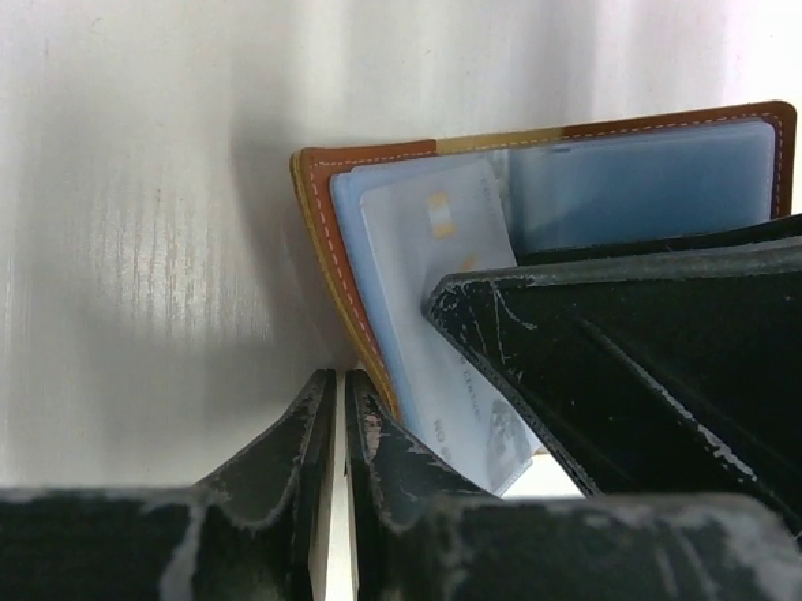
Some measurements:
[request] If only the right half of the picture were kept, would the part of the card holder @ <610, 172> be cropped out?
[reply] no
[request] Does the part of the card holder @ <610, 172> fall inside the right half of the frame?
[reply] yes
